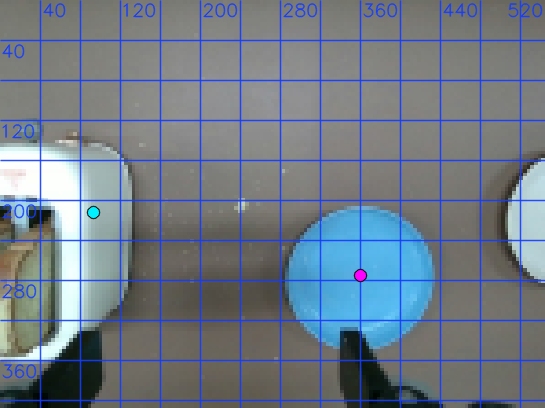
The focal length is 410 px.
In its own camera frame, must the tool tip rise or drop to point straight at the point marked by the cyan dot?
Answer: up
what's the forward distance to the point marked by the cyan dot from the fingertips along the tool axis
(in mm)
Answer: approx. 256 mm
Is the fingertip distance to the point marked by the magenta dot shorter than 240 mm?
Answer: no
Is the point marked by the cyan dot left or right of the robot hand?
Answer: left
